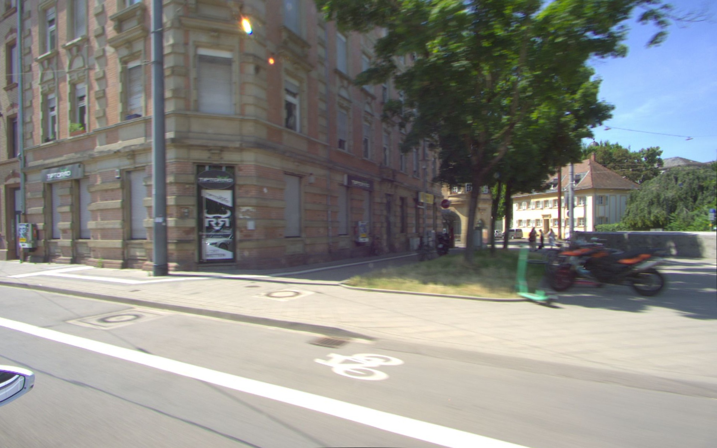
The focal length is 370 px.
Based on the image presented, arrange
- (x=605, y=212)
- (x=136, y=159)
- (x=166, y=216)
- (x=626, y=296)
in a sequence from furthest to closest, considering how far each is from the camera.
(x=605, y=212)
(x=136, y=159)
(x=166, y=216)
(x=626, y=296)

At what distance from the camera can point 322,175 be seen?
1590 cm

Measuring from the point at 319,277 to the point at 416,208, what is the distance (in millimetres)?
17834

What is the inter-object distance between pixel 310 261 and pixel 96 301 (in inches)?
309

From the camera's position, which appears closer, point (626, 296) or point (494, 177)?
point (626, 296)

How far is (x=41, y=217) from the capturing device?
16.1 m

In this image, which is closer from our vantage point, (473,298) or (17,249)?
(473,298)

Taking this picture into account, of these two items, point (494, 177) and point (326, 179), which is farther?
point (326, 179)

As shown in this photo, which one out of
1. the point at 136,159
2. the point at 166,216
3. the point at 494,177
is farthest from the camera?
the point at 494,177

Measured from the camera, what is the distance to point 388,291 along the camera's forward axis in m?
8.37

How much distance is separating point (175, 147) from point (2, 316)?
6480mm

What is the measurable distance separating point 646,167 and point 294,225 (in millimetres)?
92287

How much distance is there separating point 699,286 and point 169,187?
1509 centimetres

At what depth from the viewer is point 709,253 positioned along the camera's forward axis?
58.7 feet

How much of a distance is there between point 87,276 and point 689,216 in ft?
189

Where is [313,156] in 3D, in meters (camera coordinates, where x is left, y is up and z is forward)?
(1.90, 2.94, 15.17)

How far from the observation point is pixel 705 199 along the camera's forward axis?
4371 centimetres

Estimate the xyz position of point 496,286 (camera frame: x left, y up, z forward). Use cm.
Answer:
(-325, -127, 868)

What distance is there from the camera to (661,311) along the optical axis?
6.39 m

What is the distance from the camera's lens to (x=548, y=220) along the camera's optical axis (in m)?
65.0

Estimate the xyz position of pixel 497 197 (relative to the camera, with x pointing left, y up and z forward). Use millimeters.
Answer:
(-6434, 1478, 17004)

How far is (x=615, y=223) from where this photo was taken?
57.1 m

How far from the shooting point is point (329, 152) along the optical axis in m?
16.6
